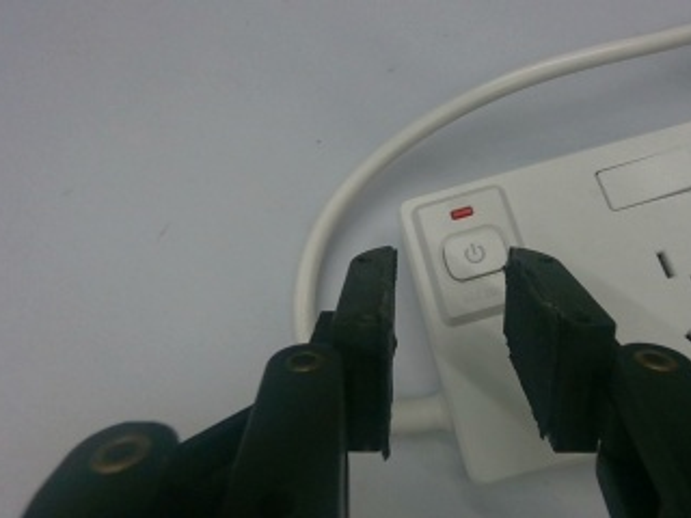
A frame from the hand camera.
Which side edge, right or left, would the button at (x=476, y=251) leave the frame through if it took the shortest horizontal path out?
Answer: right
Suppose a camera move to centre the button at (x=476, y=251) is too large. Which side of centre will the button at (x=476, y=251) end up on, right or left?
Answer: left
